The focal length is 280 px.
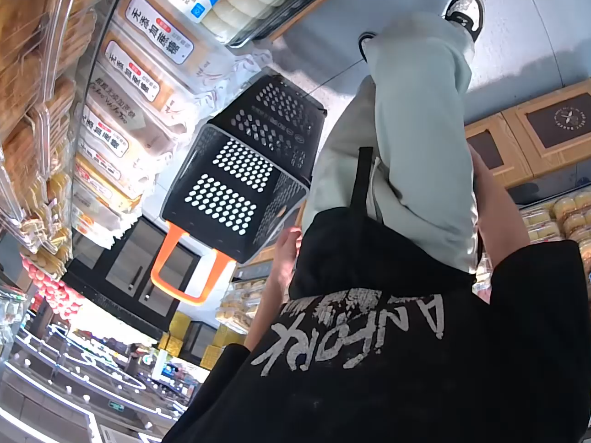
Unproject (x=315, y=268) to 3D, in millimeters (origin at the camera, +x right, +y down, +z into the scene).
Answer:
(30, 72, 429)

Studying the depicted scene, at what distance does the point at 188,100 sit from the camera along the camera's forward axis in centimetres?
43.1

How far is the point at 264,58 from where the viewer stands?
17.77 inches

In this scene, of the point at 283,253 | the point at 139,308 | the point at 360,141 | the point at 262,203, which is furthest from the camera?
the point at 139,308

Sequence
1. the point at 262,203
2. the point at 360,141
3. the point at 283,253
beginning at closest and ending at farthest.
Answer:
1. the point at 360,141
2. the point at 283,253
3. the point at 262,203

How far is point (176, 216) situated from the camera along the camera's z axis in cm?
98.1

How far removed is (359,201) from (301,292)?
0.168 m

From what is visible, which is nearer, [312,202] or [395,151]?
[395,151]

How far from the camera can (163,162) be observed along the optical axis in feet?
1.664

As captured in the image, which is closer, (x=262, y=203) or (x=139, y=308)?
(x=262, y=203)

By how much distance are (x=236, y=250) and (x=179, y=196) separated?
0.984 feet

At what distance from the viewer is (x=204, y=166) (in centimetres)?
107.7

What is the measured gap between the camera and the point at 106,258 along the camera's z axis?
184.4cm

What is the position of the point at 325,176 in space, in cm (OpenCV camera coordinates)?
(5.4, -8.1, 49.7)

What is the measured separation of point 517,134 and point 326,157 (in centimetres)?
70.4

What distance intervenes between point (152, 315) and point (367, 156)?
2.236 m

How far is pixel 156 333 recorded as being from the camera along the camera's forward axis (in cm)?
201.4

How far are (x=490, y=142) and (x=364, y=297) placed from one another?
80.3cm

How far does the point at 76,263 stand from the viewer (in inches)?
66.00

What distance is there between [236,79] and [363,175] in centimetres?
25.8

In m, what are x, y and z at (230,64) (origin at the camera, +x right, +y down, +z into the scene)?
(-0.099, -0.243, 0.379)

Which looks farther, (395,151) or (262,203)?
(262,203)

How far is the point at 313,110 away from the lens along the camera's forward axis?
1.055m
